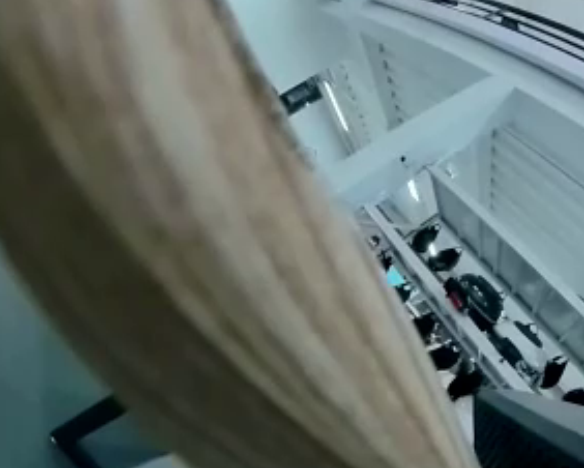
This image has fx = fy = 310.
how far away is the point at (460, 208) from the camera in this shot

161 cm

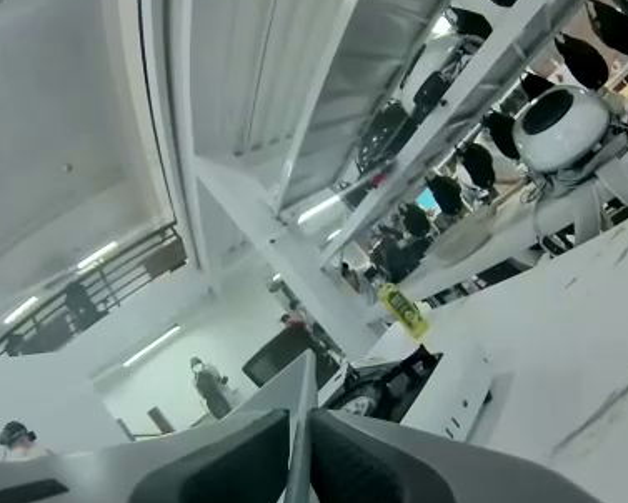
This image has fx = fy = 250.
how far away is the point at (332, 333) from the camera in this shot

157 cm

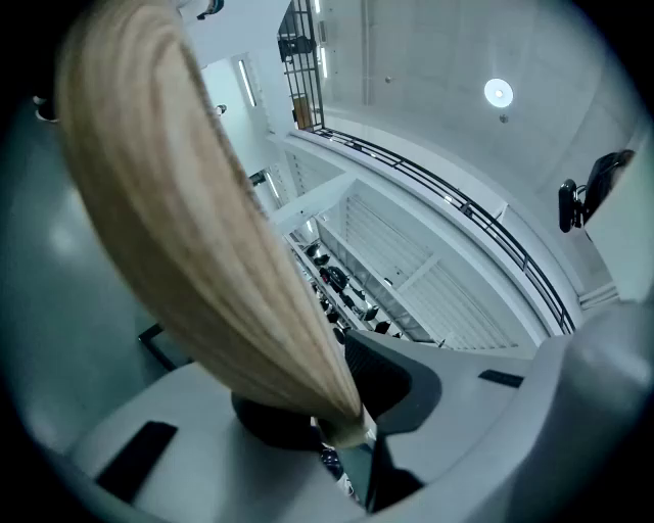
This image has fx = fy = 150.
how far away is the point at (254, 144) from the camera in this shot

350 cm

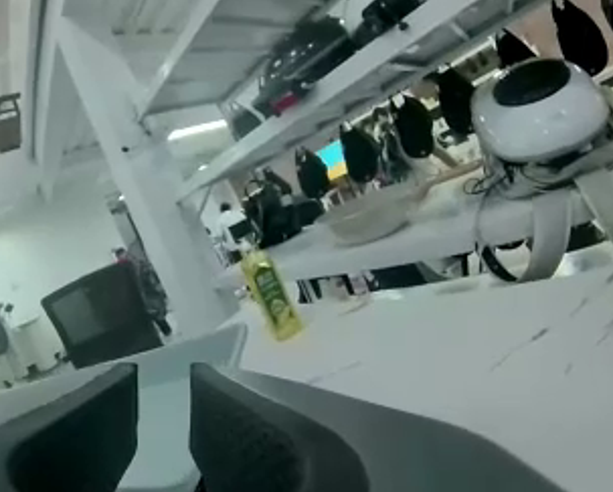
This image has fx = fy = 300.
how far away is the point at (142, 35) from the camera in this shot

189 cm

